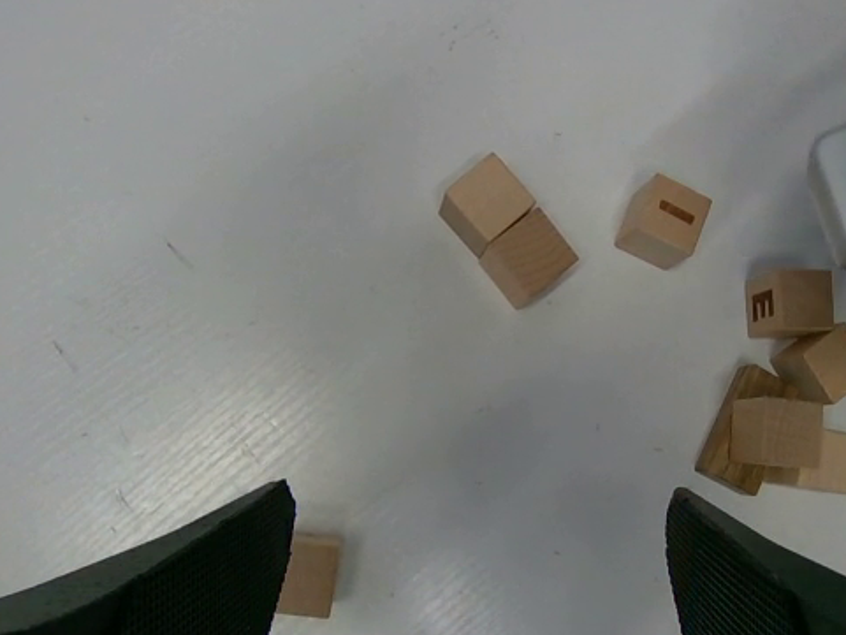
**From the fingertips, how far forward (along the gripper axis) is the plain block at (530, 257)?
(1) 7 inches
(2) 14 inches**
(1) 7 inches

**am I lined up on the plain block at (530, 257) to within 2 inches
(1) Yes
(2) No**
(2) No

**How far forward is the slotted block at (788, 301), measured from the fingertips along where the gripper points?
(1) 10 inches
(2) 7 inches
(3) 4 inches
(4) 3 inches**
(2) 7 inches

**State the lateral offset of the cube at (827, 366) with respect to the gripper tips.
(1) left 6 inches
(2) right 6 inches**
(2) right 6 inches

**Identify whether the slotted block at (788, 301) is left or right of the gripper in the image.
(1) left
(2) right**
(2) right

